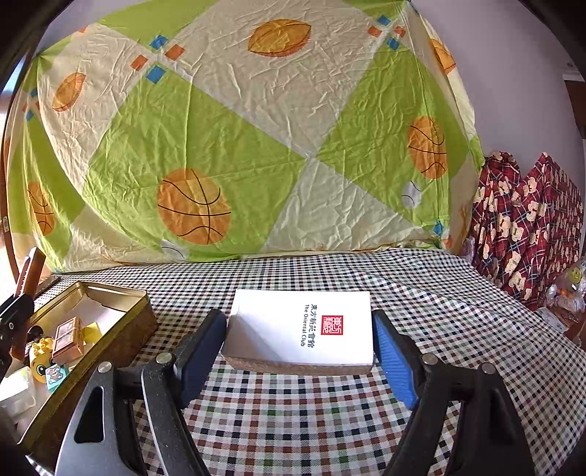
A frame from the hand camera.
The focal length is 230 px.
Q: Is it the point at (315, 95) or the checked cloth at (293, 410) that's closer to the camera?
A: the checked cloth at (293, 410)
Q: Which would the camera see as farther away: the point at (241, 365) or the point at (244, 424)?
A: the point at (244, 424)
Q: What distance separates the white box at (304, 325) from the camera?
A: 10.6cm
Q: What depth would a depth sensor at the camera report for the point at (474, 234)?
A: 52.8cm
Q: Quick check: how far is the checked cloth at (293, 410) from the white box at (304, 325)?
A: 11.2cm
